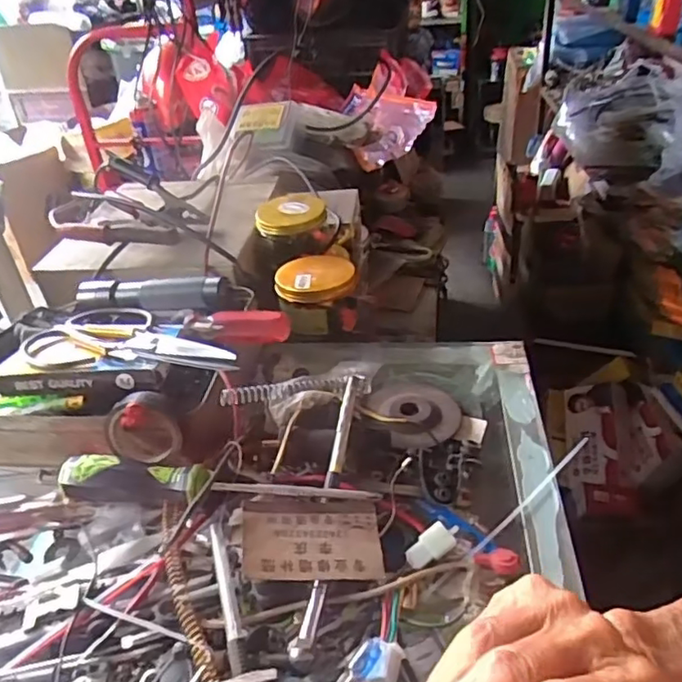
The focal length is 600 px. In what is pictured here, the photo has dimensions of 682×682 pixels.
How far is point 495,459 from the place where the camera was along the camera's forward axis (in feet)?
1.544

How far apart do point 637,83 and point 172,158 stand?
1944 mm

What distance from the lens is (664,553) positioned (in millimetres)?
1427

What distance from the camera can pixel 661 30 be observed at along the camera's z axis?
5.099 feet

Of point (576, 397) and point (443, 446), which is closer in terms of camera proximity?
point (443, 446)

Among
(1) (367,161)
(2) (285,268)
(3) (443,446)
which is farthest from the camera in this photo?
(1) (367,161)

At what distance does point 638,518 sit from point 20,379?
1.144m

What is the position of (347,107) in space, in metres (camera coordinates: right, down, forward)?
(0.013, -0.491, 1.271)

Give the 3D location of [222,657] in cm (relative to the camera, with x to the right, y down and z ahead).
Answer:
(-6.8, 18.1, 34.4)

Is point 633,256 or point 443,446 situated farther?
point 633,256

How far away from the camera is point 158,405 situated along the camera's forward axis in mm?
439

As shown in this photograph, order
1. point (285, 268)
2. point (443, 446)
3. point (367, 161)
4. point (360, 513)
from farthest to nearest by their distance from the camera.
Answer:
point (367, 161), point (285, 268), point (443, 446), point (360, 513)

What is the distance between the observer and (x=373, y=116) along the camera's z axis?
1174 mm

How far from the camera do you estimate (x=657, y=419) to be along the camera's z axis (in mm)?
1351

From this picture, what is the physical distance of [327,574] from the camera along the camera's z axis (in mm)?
372

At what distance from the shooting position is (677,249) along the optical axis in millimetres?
1237

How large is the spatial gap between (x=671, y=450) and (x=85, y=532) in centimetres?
121.9

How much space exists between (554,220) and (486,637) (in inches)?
84.43

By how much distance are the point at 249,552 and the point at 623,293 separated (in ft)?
5.161

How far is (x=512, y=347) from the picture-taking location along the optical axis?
59.3 centimetres

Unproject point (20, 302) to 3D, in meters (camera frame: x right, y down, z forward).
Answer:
(-0.341, -0.041, 0.641)

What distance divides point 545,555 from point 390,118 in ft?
3.148
